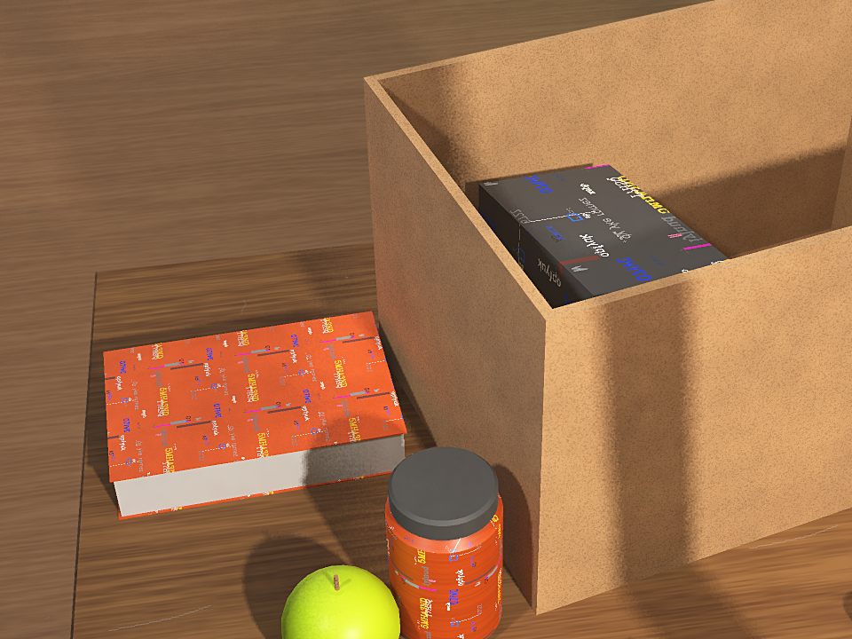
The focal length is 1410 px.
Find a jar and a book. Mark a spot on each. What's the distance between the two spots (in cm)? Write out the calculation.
Jar: at (445, 544), depth: about 74.3 cm
Book: at (249, 414), depth: about 91.0 cm
Gap in the image plane: about 13.6 cm
Depth gap = 91.0 - 74.3 = 16.7 cm
Distance = sqrt(gap in the image plane^2 + depth gap^2) = sqrt(13.6^2 + 16.7^2) = 21.5 cm
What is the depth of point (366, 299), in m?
1.056
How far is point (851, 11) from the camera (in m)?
0.982
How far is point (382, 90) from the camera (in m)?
0.859
